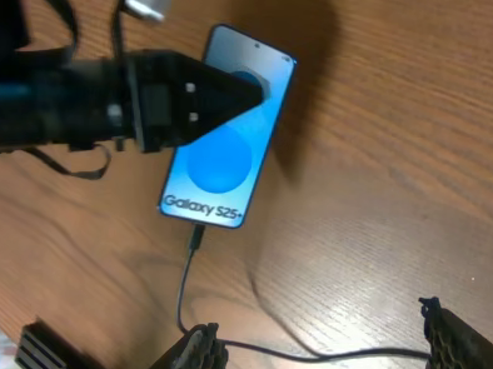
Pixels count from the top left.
the phone at <215, 169> axial distance ahead of gripper (inches): 9.6
left/right shift for the phone at <215, 169> (inches): 3.1 left
